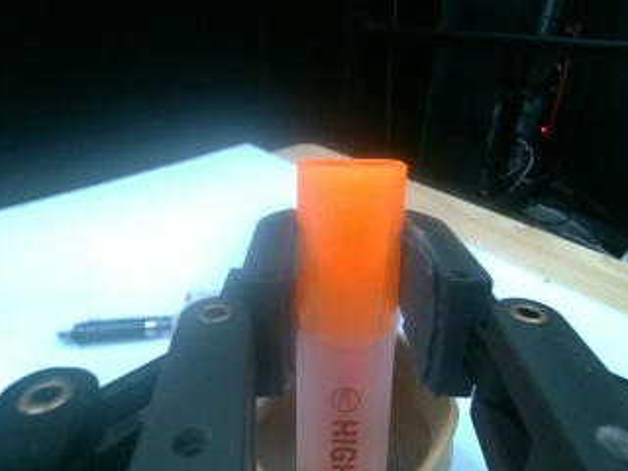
Input: How much more distant than the surface at column 536, row 367 is the surface at column 220, row 173? Give it in inches. No need to be exact. Digits only.
Output: 16
Input: What's the z-distance of the surface at column 424, row 128 from the camera? Give it in inches. No need to be exact. Digits only.
Output: 59
Input: Along the viewing direction, how far away is the surface at column 587, row 334? Give it in inches. No need to be exact. Digits only.
Output: 10
Input: Say the depth of the surface at column 116, row 254. Give it in inches. No need to be exact. Digits only.
Output: 13
Input: Roughly how far is the surface at column 424, row 128 from the surface at column 116, row 254 in the actual scene? Give it in inches. No need to be exact. Digits only.
Output: 53
Input: How far away does the surface at column 0, row 358 sit from the point where this was shot? Give it in inches. No need to be exact. Digits only.
Output: 10
